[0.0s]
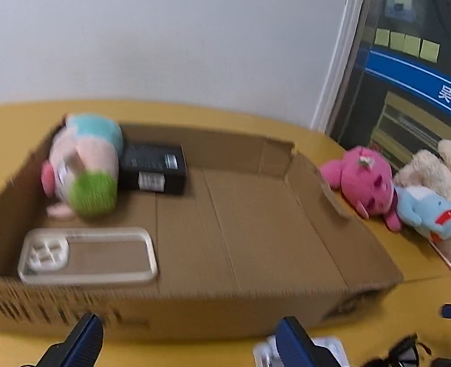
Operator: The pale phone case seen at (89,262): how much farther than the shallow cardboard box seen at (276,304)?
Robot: 5.9 centimetres
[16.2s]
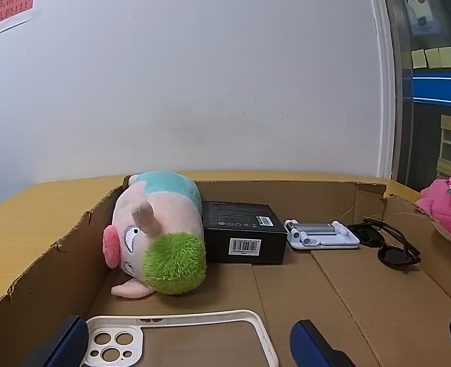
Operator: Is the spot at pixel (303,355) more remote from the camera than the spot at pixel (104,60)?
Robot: No
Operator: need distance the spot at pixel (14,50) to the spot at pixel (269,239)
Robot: 106.2 centimetres
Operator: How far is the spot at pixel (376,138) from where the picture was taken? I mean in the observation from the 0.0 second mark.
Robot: 93.1 centimetres
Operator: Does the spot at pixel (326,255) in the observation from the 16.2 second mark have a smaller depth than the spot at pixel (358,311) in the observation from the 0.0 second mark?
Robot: No
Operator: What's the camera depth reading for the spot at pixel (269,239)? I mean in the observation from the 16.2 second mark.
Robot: 30.5 centimetres
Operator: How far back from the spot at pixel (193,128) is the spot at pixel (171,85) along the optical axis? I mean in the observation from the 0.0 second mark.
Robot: 44.6 centimetres
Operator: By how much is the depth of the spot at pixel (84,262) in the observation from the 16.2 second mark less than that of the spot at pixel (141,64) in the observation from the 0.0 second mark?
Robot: 63.9 centimetres
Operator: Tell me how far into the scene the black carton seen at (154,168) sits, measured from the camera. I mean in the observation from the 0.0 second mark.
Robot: 38.3 centimetres
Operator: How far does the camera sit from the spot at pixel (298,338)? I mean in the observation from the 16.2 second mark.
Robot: 9.7 centimetres
